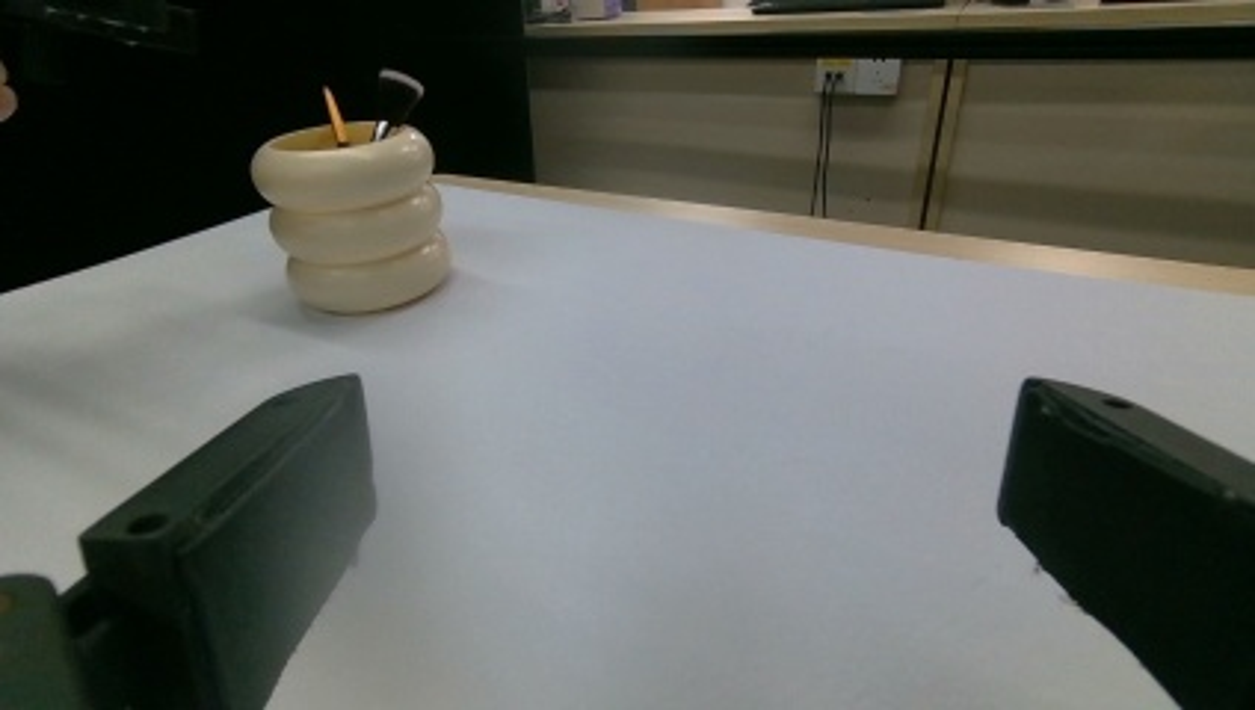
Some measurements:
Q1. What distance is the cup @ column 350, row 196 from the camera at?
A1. Roughly 13.9 in.

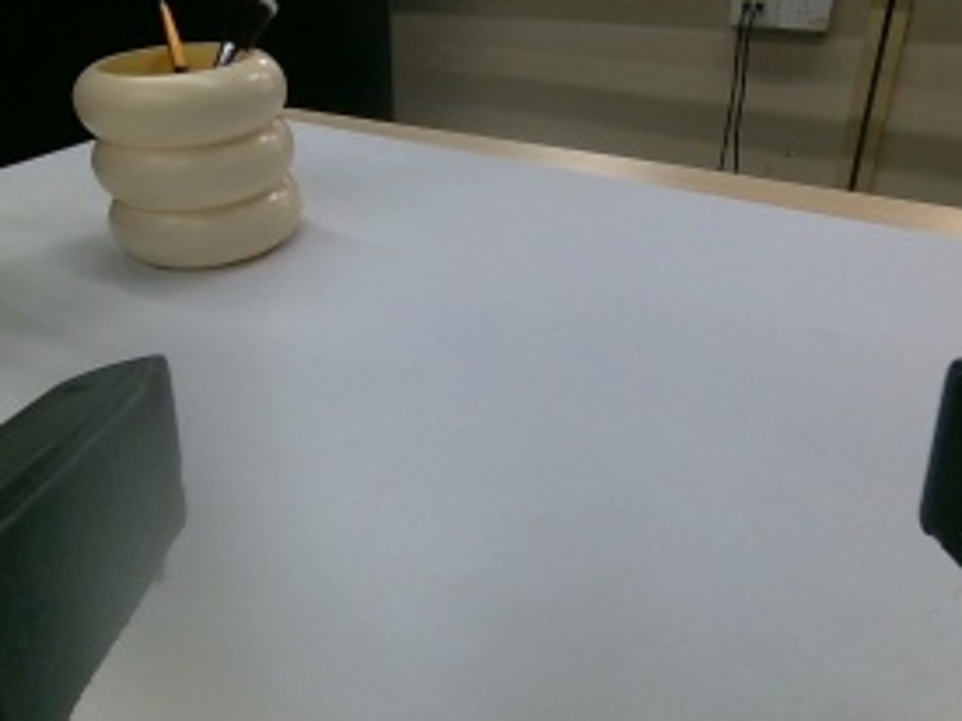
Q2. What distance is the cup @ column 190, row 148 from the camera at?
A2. Roughly 14.3 in.

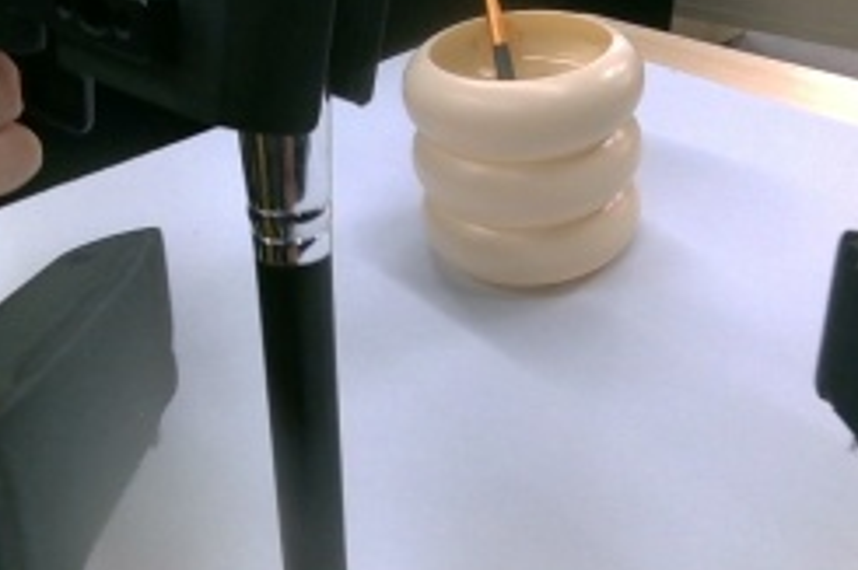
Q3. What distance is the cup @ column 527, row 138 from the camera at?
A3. Roughly 11.4 in.

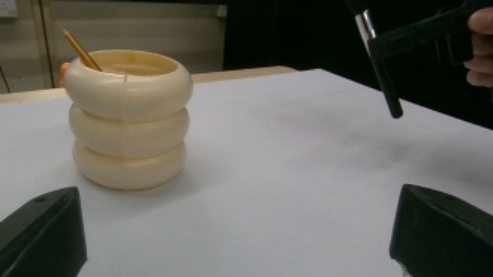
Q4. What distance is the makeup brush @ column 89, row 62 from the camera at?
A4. Roughly 10.0 in.

